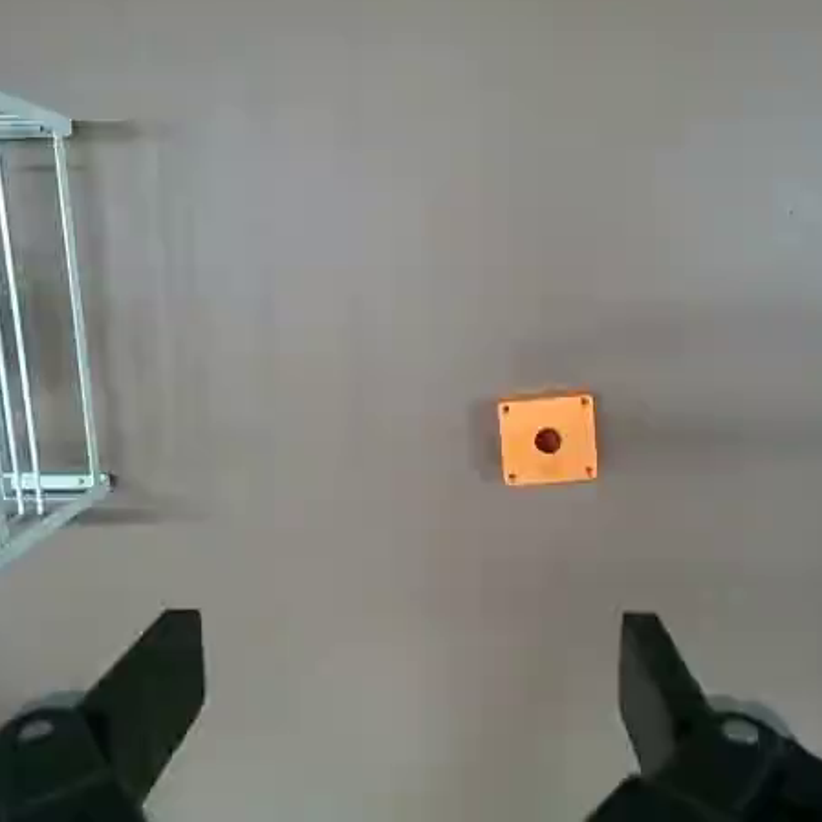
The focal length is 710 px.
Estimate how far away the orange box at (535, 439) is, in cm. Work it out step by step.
Physical span ≈ 7.8 cm
Edges: (500, 442), (595, 435)
Span in pixels = sqrt((595 - 500)^2 + (442 - 435)^2) = 95 px
Depth = focal length * physical span / span in pixels = 710 * 7.8 / 95 = 58.3 cm
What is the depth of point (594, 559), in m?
0.640
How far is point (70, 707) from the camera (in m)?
0.103
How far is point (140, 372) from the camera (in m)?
0.609
